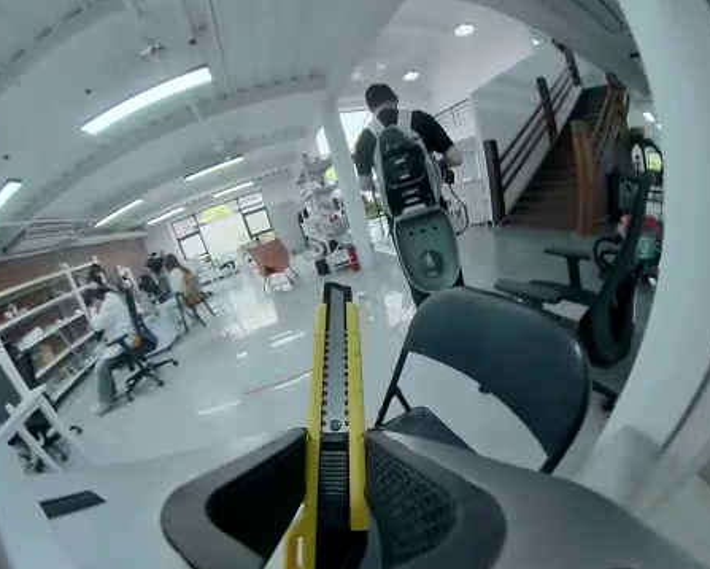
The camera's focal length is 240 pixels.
Q: Find the distance between point [197, 299] and the camera. Tell me briefly.
A: Around 10.7 feet.
Q: i need the depth for point [474, 154]
Answer in a sentence.
A: I'd estimate 12.6 feet.
Q: How far are point [372, 334] and point [197, 299] from each other? Tell me briefly.
A: roughly 9.4 feet
Q: Estimate how far from the lens point [177, 309] is. Tell me briefly.
A: Maybe 10.0 feet.
Q: In terms of distance from the camera, does point [202, 318] exceed point [372, 334]? Reply YES or NO.
A: YES.
Q: Find the depth of point [313, 270]. Tell me briefly.
A: Depth: 14.6 feet.
Q: Find the distance between point [478, 199] and point [313, 270]. Tell me briefly.
A: Best guess: 10.5 feet.
Q: How much distance separates the camera from point [478, 199]? Answer in a sentence.
A: It's 12.7 feet away.
